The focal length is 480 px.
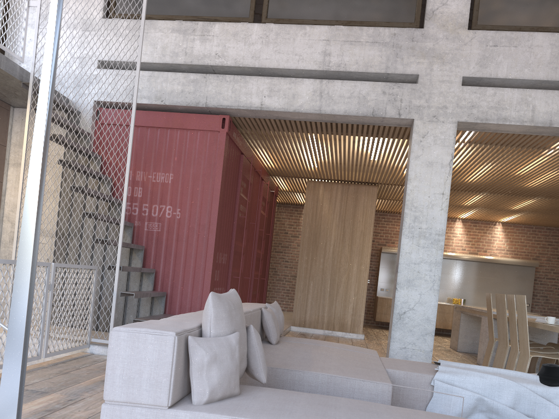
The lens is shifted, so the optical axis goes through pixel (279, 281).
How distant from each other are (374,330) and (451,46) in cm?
760

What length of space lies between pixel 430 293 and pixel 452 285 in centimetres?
769

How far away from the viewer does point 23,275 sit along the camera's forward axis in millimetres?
2559

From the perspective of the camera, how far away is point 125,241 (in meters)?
6.53

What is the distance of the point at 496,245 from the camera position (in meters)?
13.4

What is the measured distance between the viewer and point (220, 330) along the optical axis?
2.51 meters

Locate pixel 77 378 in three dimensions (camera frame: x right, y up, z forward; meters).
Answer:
(-1.81, -0.88, 4.31)

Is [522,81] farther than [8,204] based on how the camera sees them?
No

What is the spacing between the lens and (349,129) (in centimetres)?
669

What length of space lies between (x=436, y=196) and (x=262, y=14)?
10.9 ft

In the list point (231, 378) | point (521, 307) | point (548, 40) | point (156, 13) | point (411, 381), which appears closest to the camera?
point (231, 378)

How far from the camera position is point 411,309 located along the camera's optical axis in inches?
236

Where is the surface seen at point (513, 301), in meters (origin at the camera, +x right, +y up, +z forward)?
(2.83, -0.24, 5.78)

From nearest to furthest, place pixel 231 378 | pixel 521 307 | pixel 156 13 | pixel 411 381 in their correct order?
pixel 231 378
pixel 411 381
pixel 521 307
pixel 156 13

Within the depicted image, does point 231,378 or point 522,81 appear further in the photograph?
point 522,81

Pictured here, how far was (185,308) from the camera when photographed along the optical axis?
652cm

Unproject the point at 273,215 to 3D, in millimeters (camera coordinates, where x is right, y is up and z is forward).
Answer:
(-133, 1531, 11128)

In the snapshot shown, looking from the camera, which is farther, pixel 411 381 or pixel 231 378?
pixel 411 381

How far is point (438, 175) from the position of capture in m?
5.96

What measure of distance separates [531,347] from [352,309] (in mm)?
4163

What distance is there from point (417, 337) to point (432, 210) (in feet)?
5.24

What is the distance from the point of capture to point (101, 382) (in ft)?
14.0

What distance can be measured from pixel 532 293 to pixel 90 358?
11.7m
